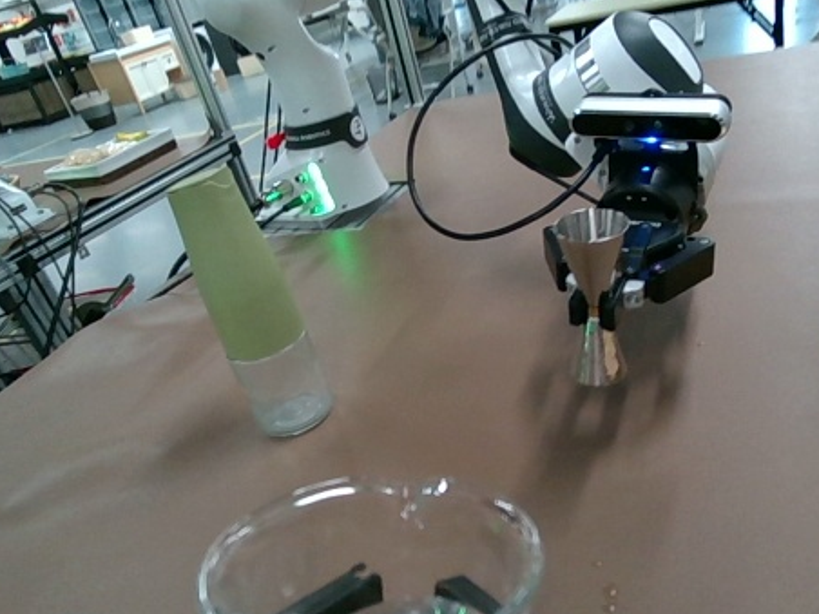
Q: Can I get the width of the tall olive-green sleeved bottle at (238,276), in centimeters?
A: 6.4 centimeters.
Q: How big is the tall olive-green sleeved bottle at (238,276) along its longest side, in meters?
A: 0.234 meters.
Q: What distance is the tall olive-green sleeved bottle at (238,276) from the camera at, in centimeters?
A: 55.4 centimeters.
